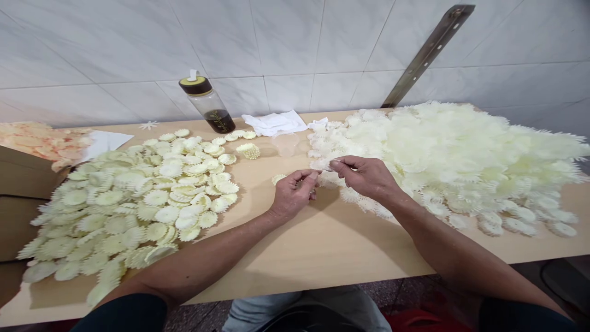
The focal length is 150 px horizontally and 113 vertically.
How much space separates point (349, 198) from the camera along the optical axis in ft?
1.102

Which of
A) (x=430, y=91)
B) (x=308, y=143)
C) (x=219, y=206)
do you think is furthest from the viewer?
(x=430, y=91)

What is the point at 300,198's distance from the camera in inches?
10.00

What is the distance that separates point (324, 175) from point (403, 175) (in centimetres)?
18.2

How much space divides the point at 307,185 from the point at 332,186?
0.111 meters

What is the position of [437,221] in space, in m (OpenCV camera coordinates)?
(0.225, 0.111, 0.223)

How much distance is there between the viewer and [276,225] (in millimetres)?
259

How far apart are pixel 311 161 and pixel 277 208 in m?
0.202

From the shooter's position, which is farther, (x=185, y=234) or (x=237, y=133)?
(x=237, y=133)

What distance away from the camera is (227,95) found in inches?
18.12

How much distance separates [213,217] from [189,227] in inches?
1.76

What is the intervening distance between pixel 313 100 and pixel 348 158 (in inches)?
14.94

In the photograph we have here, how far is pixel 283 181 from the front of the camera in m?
0.281

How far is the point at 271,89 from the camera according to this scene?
0.454 m

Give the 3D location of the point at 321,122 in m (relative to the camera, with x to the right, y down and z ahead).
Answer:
(0.101, -0.193, 0.484)

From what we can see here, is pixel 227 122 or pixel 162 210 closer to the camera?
pixel 162 210

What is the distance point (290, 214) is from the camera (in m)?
0.259

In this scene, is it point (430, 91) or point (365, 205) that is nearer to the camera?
point (365, 205)

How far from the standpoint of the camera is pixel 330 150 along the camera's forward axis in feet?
1.293

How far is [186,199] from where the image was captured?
0.299 metres

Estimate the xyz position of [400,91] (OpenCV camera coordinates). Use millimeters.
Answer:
(377, -340, 500)

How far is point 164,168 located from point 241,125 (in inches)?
10.95

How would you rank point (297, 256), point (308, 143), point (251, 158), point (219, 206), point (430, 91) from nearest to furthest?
point (297, 256)
point (219, 206)
point (251, 158)
point (308, 143)
point (430, 91)
